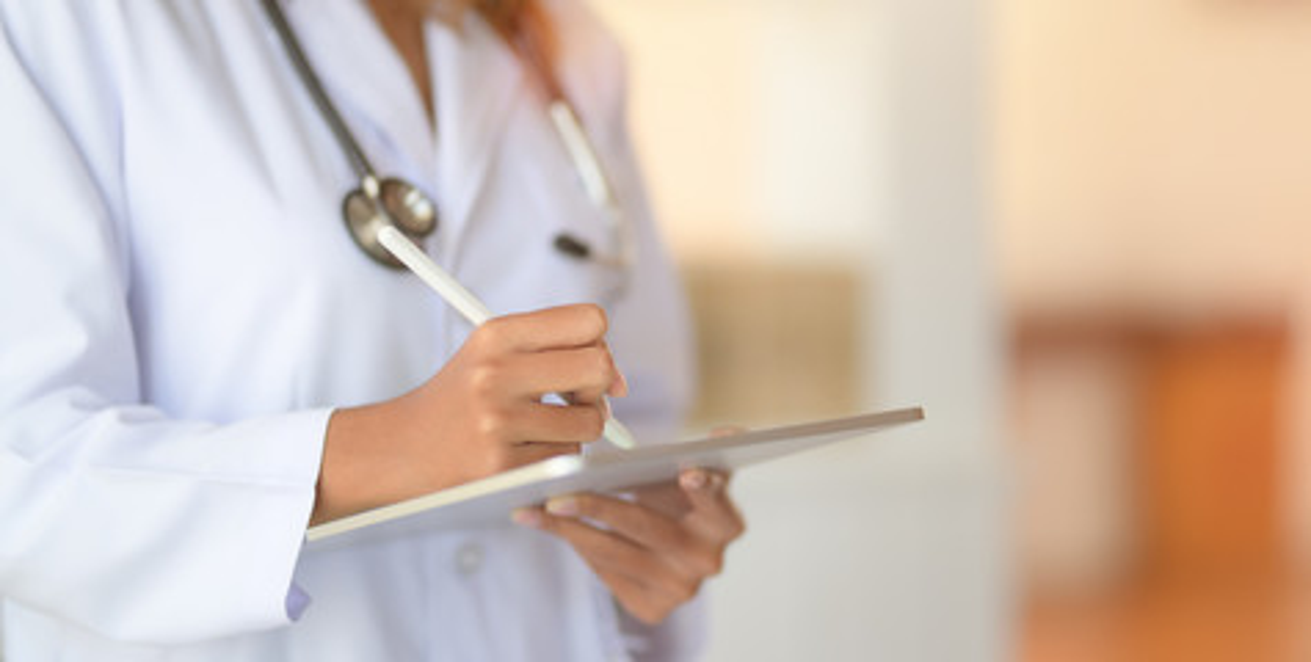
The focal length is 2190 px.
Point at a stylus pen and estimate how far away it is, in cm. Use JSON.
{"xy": [470, 307], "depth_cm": 88.5}
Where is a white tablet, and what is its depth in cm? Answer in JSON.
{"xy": [594, 475], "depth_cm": 81.7}
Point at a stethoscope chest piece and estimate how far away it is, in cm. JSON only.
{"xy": [387, 213], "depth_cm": 95.8}
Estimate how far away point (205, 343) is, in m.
0.938
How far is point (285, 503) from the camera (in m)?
0.873
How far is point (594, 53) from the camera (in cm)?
122.1
